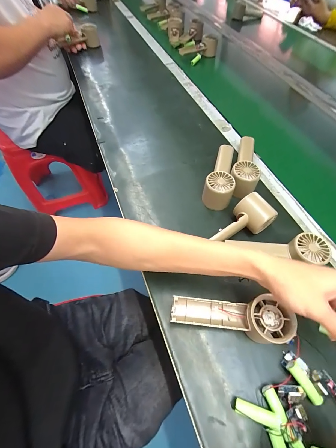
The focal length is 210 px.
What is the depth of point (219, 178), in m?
0.403
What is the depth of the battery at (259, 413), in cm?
24.9
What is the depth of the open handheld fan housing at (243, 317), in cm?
28.7
